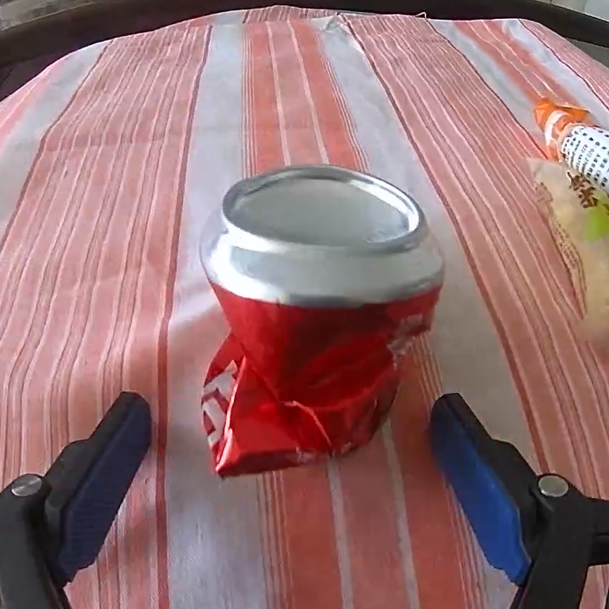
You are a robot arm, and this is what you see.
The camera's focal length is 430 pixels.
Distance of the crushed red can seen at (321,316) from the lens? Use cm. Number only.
8.1
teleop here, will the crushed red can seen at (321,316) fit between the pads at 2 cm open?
No.
